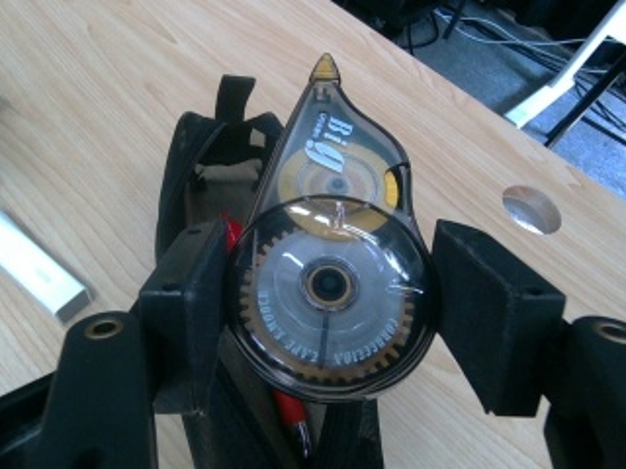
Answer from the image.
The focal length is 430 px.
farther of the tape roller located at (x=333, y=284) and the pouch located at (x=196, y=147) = The pouch
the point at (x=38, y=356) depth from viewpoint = 20 cm
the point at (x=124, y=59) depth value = 34 cm
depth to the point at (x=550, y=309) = 7 cm
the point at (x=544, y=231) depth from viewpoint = 34 cm
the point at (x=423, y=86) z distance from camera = 42 cm
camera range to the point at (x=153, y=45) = 36 cm
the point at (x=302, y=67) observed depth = 39 cm
